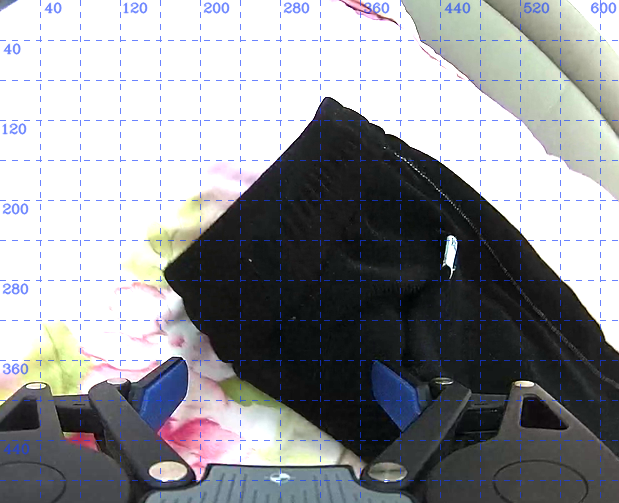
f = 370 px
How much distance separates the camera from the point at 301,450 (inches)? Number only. 6.4
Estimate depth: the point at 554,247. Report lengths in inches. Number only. 20.5
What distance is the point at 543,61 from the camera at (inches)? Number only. 36.5
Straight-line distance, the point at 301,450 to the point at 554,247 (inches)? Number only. 21.8
